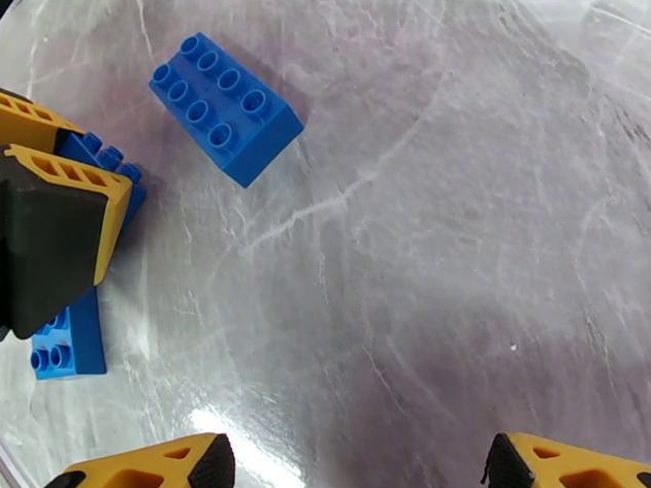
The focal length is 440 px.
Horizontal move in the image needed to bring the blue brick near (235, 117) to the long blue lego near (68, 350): left.
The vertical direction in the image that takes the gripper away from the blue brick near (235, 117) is down.
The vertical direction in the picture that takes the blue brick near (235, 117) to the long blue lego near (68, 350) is down.
